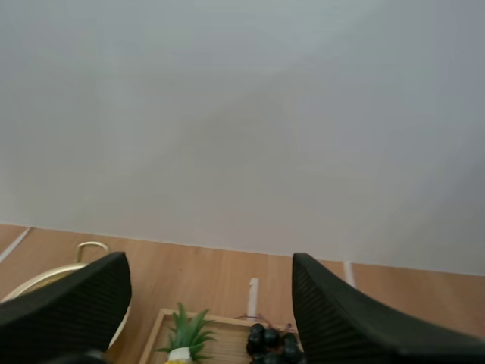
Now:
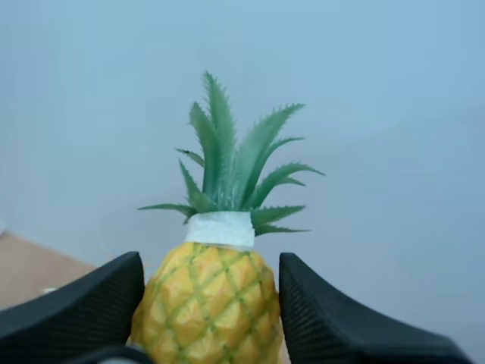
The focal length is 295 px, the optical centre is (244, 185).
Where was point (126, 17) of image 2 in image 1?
[99, 22]
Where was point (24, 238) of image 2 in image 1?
[48, 226]
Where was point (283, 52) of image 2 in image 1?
[211, 24]
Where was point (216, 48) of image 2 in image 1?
[166, 31]
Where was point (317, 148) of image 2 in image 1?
[252, 86]
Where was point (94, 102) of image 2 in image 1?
[87, 91]
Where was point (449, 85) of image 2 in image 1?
[320, 22]
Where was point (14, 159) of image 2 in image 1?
[30, 155]
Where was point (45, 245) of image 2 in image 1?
[66, 227]
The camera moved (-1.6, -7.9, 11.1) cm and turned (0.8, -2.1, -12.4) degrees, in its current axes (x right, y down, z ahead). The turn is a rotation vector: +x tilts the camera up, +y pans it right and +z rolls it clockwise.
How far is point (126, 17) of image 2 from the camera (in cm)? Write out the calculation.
Same point in image 1: (99, 22)
Lens distortion: small
Without the rotation = (99, 22) rotated by (-0.8, 2.1, 12.4) degrees = (150, 4)
Shift in x = 150 - 126 = 24 px
Pixels from centre = 150 - 244 = -94 px
Depth = (focal length × move right - pixels from centre × move ahead) / shift = (295 × (-1.6) - (-94) × 11.1) / 24 = (-472 - (-1043.4)) / 24 = 571.4 / 24 = 23.8 cm
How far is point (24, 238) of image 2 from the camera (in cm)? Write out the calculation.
Same point in image 1: (48, 226)
Lens distortion: small
Without the rotation = (48, 226) rotated by (-0.8, 2.1, 12.4) degrees = (58, 188)
Shift in y = 188 - 238 = -50 px
Pixels from centre = 188 - 185 = 3 px
Depth = (focal length × move down - pixels from centre × move ahead) / shift = (295 × (-7.9) - 3 × 11.1) / (-50) = (-2330.5 - 33.3) / (-50) = -2363.8 / (-50) = 47.3 cm
